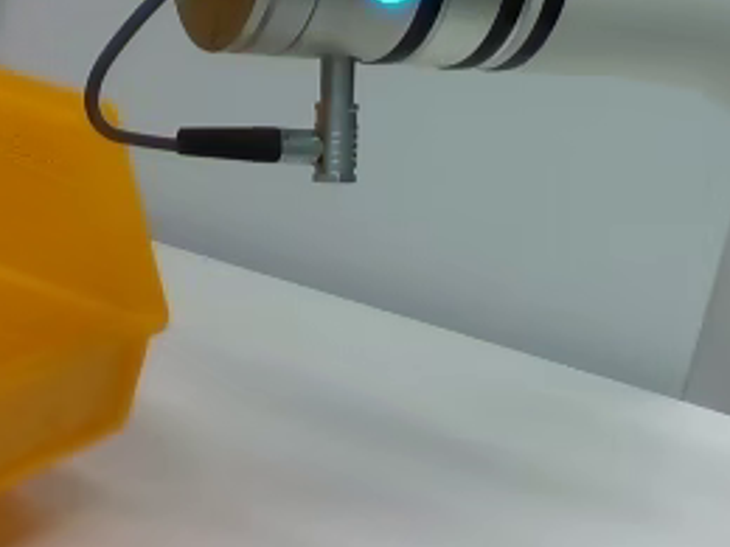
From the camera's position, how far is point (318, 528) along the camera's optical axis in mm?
566

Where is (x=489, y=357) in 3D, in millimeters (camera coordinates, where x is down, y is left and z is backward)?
(40, -59, -817)

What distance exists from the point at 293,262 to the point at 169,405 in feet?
0.91

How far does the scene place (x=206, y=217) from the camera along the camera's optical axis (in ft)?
3.03

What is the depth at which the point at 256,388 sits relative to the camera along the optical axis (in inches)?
27.31

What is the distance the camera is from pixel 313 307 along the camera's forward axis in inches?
32.83

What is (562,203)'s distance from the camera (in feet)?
2.88

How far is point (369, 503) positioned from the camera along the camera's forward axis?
0.60 metres

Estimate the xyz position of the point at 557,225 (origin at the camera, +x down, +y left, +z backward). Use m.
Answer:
(-0.025, -0.099, -0.882)

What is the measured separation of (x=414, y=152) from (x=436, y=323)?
0.09 meters

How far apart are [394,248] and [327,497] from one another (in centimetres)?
32.1

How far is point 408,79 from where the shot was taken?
0.88 m

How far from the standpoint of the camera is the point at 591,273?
0.88m

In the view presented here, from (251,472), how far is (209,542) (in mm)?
69

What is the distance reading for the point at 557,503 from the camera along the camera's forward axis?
644 millimetres

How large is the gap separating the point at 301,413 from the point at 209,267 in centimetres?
19.8

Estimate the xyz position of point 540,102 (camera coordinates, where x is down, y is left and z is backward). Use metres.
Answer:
(-0.088, -0.090, -0.871)

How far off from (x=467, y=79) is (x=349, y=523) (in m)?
0.35
